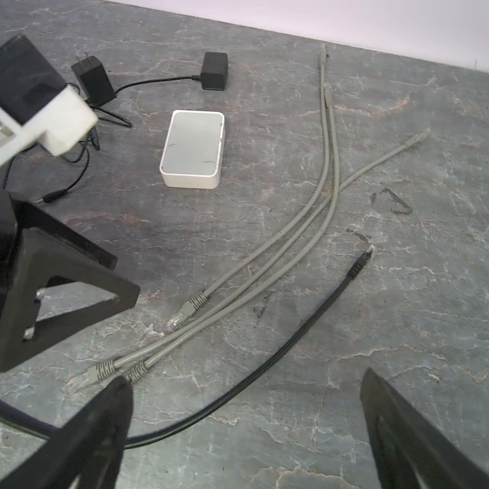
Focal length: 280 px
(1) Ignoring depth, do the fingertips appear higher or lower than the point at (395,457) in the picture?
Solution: Higher
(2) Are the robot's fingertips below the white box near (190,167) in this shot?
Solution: Yes
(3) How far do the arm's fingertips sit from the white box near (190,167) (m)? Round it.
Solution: About 0.27m
